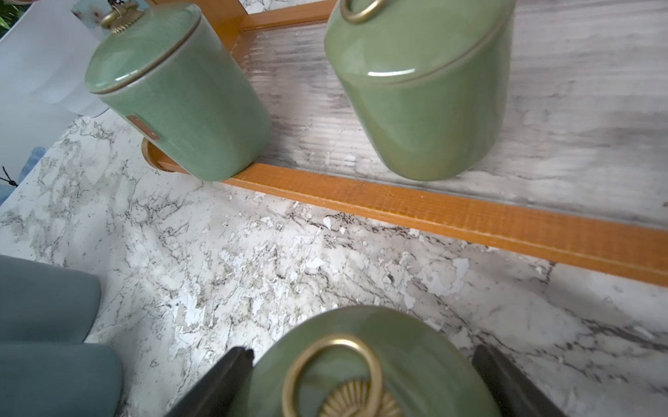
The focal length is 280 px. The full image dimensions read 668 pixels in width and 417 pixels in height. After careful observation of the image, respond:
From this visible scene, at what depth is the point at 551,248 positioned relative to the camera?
110 mm

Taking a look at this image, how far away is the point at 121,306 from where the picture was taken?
10.16 inches

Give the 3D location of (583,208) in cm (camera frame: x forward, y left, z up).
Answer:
(12.8, -12.4, 0.0)

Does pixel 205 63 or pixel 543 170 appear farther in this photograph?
pixel 205 63

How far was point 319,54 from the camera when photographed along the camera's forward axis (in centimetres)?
26.4

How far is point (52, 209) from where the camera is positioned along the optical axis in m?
0.394

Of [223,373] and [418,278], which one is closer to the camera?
[223,373]

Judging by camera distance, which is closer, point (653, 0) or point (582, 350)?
point (582, 350)

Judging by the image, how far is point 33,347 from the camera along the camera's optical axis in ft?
0.636

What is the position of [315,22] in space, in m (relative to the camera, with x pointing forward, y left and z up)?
(0.278, 0.017, 0.173)

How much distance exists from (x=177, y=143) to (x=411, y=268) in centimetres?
16.6

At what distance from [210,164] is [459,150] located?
0.167 meters

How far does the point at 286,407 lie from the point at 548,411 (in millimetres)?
61

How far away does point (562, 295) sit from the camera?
0.400 ft

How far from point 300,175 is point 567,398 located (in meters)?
0.175

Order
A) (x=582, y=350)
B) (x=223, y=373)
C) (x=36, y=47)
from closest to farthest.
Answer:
(x=223, y=373) → (x=582, y=350) → (x=36, y=47)

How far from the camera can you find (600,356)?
109 millimetres

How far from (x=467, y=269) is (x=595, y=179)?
76 millimetres

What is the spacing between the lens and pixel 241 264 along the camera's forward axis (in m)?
0.216

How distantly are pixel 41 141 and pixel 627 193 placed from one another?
2.533ft

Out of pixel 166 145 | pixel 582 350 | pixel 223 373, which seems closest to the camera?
pixel 223 373

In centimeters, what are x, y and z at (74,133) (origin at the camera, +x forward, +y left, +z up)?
(47.2, 40.5, 11.0)

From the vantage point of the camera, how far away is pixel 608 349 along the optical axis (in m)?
0.109
